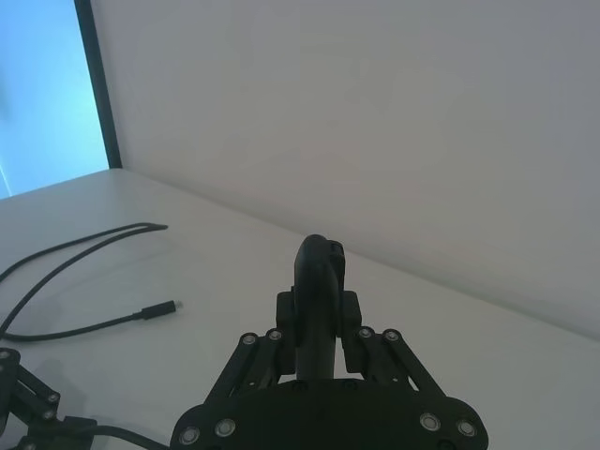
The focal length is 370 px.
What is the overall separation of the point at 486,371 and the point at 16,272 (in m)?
0.426

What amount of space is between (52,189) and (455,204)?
21.13 inches

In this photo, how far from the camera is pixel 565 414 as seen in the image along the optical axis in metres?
0.212

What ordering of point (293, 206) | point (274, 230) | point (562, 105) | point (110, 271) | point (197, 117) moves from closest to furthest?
point (562, 105)
point (110, 271)
point (274, 230)
point (293, 206)
point (197, 117)

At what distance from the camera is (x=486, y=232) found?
33.5 cm

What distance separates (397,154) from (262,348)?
27.1 centimetres

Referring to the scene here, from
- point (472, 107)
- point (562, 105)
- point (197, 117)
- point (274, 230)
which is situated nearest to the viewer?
point (562, 105)

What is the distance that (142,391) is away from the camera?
0.244m

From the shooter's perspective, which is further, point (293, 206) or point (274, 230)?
point (293, 206)

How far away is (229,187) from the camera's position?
0.532 metres

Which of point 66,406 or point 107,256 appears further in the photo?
point 107,256

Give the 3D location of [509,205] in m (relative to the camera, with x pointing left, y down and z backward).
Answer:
(-0.182, -0.017, -0.315)

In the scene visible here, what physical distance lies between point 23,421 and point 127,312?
0.116 m

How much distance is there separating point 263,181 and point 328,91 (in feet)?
0.502

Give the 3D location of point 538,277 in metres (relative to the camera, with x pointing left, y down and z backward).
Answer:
(-0.210, 0.046, -0.319)

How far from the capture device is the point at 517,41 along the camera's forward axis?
272mm

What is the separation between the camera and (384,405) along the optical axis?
102 mm

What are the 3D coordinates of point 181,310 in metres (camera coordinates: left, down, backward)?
(0.096, 0.070, -0.302)

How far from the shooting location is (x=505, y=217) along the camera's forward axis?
32.0cm

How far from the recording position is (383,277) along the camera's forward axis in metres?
0.314

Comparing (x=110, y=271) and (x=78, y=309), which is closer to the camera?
(x=78, y=309)

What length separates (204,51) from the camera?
0.469 m

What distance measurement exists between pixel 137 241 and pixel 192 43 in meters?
0.269
